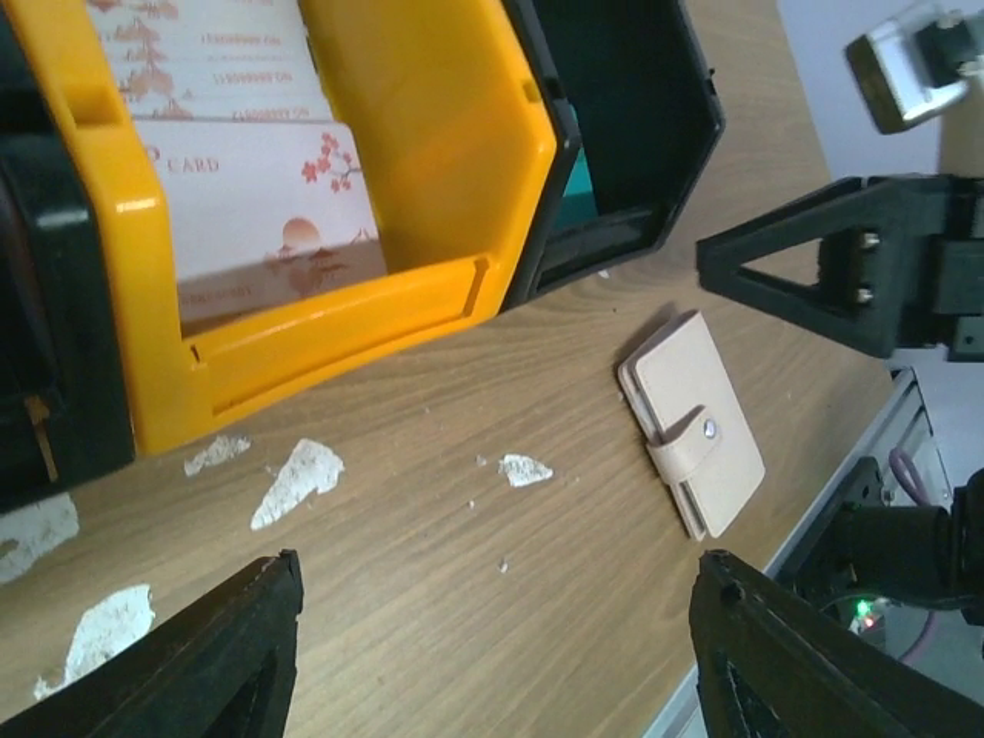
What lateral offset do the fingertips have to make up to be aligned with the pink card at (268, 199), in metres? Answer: 0.068m to the left
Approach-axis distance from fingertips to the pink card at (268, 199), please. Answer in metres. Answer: 0.117m
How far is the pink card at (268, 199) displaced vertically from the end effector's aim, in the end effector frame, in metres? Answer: 0.042m up
